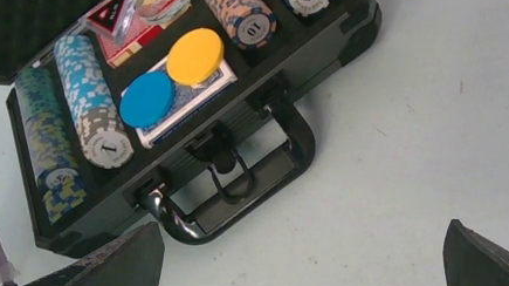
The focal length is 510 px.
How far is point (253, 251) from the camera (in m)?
0.39
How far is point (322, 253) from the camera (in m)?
0.36
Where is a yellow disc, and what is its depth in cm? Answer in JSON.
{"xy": [197, 50], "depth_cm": 40.2}
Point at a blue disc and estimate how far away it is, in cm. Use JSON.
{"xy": [148, 96], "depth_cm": 40.4}
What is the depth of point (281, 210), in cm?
38.9
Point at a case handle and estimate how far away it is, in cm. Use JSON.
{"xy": [193, 229], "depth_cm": 39.0}
